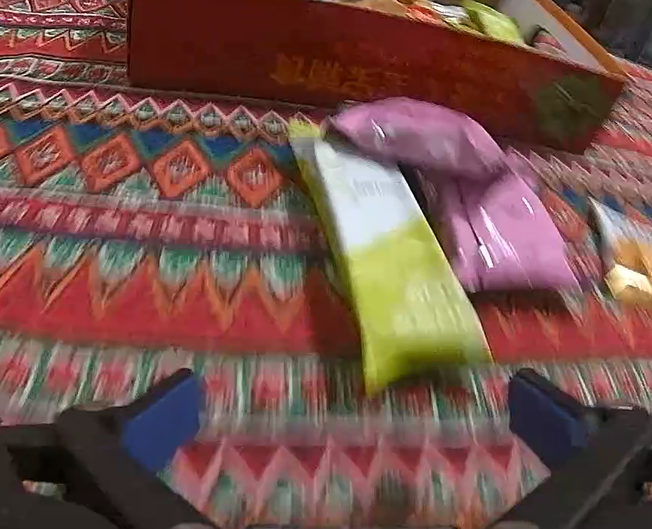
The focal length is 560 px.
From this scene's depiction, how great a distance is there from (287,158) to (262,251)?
0.071 meters

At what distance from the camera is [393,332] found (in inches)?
7.54

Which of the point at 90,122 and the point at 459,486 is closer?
the point at 459,486

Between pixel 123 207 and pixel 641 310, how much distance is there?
0.265 m

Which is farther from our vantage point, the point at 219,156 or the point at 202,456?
the point at 219,156

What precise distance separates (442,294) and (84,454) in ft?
0.509

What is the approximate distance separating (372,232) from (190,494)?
124mm

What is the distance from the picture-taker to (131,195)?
0.789 feet

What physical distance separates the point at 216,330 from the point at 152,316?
0.081 feet

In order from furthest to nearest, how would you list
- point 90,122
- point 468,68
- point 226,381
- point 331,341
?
point 468,68 > point 90,122 > point 331,341 > point 226,381

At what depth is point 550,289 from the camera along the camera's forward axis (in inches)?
10.14

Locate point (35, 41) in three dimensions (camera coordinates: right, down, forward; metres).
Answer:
(-0.202, -0.150, 0.322)

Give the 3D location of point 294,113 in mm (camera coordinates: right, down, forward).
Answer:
(-19, -89, 318)

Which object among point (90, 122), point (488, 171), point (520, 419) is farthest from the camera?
point (90, 122)

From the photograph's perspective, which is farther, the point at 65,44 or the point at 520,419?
the point at 65,44

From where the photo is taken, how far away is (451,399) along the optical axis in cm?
20.2

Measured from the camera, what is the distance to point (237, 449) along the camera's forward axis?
0.171 meters

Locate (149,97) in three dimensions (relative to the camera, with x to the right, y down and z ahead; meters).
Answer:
(-0.103, -0.095, 0.299)

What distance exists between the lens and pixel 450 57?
0.307 meters

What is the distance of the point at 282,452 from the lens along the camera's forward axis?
174mm

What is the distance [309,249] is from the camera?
0.242 m

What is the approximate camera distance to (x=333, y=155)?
0.840 ft

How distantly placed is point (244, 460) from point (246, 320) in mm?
57
